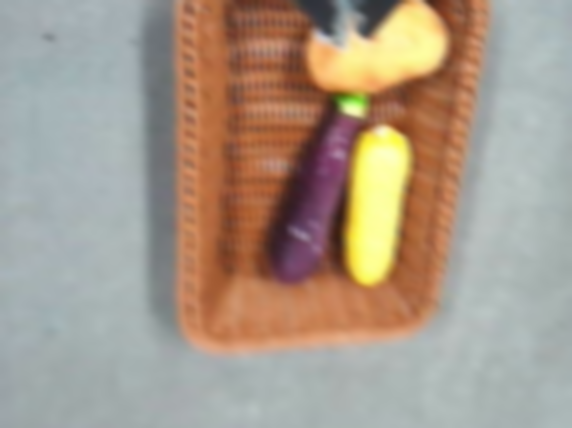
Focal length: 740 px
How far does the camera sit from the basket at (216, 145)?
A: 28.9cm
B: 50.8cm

B

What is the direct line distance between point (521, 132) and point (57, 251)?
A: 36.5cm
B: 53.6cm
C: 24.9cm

A

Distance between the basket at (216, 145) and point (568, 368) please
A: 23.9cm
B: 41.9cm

B

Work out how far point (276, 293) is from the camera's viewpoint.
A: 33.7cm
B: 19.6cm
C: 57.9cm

C

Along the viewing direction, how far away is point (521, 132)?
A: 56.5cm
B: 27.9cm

A

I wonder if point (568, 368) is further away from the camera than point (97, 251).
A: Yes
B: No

A

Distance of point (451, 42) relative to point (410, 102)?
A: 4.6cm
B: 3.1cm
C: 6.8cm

C

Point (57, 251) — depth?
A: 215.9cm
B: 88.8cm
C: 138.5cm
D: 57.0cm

D

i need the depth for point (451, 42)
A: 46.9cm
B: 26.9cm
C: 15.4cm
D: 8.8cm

A

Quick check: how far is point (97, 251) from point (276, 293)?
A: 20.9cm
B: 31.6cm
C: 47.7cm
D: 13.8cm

D

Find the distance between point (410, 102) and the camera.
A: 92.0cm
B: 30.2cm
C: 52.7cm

C

